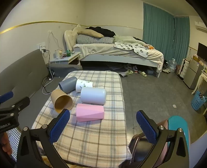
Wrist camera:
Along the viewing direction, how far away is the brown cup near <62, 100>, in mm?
352 mm

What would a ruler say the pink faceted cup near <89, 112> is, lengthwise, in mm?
95 mm

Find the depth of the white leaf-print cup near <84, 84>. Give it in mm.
379 mm

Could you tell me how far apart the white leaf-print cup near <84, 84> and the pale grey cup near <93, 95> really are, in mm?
97 mm

